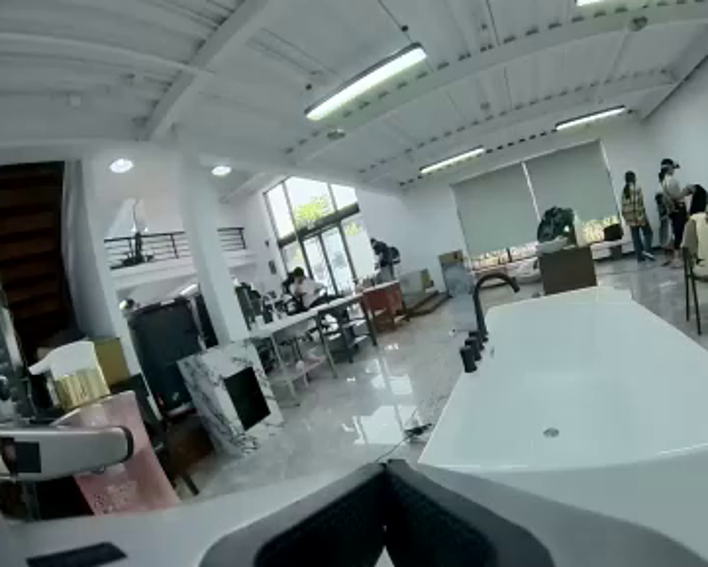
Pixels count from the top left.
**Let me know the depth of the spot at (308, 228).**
598.6 centimetres.

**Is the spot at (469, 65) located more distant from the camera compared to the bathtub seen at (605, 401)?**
Yes.

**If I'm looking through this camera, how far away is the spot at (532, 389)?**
135.9 centimetres.

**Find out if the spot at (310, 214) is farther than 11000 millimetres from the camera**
No.

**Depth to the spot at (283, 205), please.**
622.7 centimetres.

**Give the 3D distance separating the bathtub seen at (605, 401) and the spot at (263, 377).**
223.8 centimetres.

